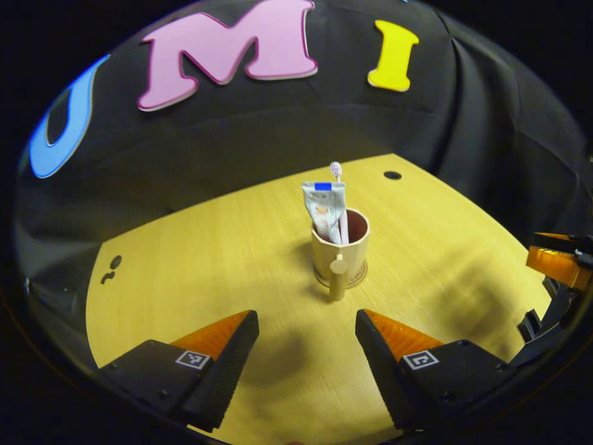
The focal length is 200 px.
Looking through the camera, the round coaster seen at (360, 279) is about 0.303 metres away.
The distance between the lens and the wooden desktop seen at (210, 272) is 0.344 metres.
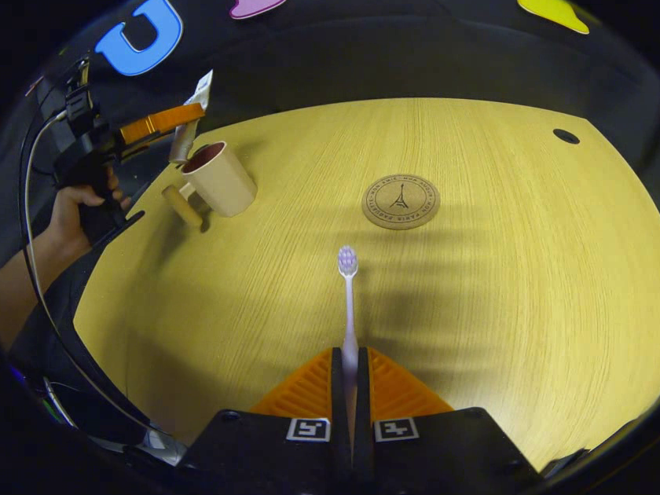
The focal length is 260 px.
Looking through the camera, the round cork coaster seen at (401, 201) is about 0.288 metres away.
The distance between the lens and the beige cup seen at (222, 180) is 0.309 metres.
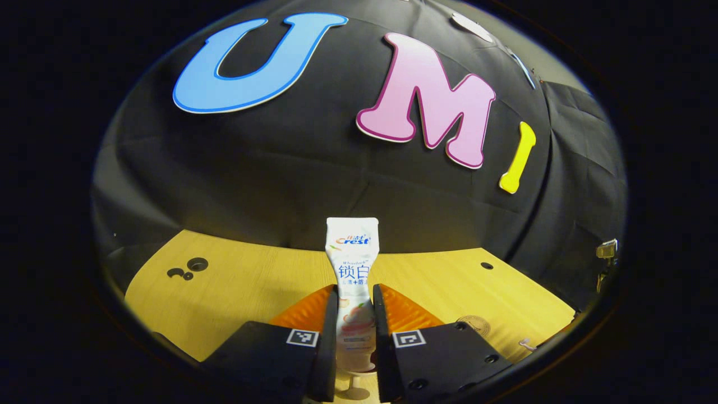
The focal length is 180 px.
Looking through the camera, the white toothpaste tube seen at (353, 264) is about 0.133 metres away.
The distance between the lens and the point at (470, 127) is 0.322 metres.
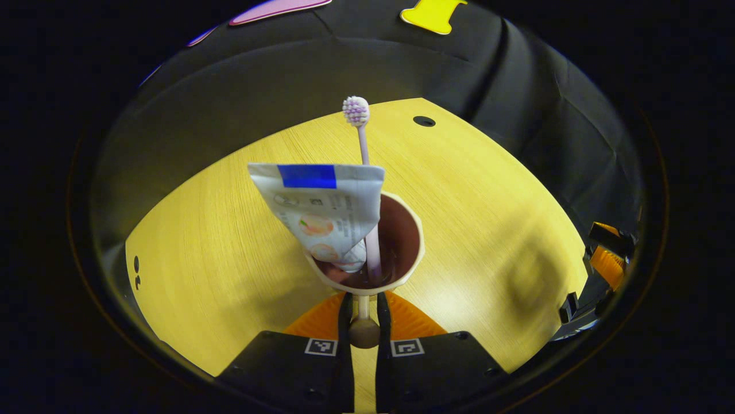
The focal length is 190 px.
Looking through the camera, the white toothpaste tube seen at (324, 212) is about 0.072 metres away.
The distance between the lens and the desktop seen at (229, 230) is 0.233 metres.
